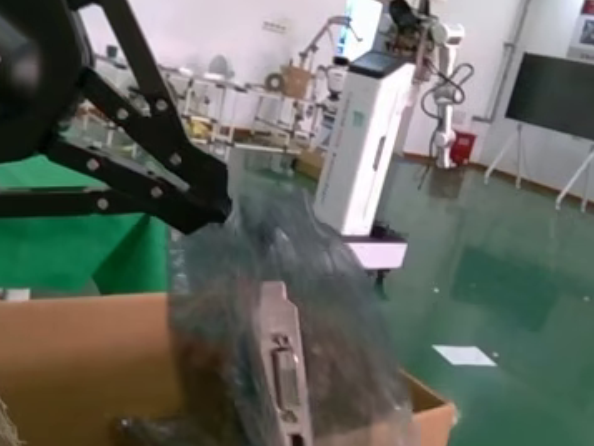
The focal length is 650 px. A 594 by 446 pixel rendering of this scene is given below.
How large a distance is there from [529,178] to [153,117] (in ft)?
25.73

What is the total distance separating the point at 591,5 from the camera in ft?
23.92

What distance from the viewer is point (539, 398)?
8.496 ft

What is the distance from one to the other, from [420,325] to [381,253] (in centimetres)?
49.7

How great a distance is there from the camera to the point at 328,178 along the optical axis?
342.7cm

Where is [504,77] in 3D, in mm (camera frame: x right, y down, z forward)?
(2618, -1826, 8192)

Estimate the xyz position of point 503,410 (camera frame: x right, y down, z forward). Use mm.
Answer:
(785, 712, 2420)

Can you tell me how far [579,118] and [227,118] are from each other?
380.5 cm

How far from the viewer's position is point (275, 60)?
7367 mm

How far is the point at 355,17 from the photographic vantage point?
768.0 cm

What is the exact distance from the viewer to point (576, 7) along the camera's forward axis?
7.42m

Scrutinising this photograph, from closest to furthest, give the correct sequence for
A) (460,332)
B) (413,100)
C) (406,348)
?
1. (406,348)
2. (460,332)
3. (413,100)

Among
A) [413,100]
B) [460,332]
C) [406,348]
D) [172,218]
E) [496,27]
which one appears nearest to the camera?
[172,218]

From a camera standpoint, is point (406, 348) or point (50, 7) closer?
point (50, 7)

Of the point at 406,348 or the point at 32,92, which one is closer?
the point at 32,92

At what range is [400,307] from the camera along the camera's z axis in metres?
3.29

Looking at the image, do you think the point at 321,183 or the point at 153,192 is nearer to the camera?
the point at 153,192

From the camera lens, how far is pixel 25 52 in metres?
0.25

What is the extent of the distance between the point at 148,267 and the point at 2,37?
1.29 m

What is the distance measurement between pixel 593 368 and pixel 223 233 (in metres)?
3.19

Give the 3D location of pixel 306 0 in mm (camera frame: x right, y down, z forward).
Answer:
(117, -2461, 7352)

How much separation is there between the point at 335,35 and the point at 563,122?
2.74 metres

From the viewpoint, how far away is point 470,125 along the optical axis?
27.099 feet
